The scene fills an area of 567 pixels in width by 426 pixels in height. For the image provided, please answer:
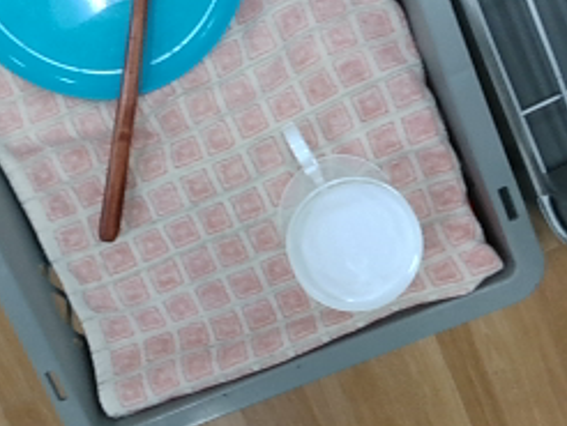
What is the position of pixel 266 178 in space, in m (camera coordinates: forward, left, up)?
(0.414, 0.010, 0.020)

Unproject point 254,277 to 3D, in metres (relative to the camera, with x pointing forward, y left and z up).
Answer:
(0.430, 0.018, -0.039)

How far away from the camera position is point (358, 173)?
371 millimetres

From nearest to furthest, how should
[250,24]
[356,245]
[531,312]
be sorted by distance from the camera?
[356,245] → [250,24] → [531,312]

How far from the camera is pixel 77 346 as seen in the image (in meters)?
0.447

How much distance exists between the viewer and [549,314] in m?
0.537

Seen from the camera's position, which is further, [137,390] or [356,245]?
[137,390]

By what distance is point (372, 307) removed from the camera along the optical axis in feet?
1.138

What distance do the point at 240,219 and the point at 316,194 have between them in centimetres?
8.9

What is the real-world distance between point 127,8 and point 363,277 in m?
0.199

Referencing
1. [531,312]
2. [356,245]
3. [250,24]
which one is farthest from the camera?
[531,312]

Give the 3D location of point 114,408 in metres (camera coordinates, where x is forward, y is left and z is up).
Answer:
(0.434, 0.104, -0.120)

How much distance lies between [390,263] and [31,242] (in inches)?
9.07

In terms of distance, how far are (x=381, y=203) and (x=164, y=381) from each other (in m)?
0.181

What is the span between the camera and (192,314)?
441mm

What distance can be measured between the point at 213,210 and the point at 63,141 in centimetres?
9.8

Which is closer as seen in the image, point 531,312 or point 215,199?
point 215,199

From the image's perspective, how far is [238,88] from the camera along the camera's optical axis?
15.85 inches

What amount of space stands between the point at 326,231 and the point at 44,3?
0.206m

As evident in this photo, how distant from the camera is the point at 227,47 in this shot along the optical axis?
15.89 inches

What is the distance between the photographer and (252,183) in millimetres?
414

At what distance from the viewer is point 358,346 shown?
417 mm
